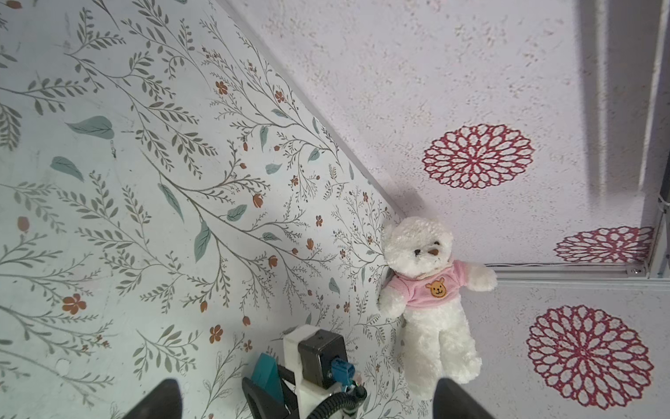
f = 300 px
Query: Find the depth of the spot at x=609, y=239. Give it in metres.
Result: 0.666
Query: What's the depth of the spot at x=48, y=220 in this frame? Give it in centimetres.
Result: 20.7
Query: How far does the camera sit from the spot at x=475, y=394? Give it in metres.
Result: 0.792
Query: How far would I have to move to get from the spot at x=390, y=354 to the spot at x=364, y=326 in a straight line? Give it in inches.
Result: 4.2
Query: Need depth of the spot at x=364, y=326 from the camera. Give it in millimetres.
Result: 508
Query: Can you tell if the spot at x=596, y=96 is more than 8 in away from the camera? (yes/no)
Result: yes
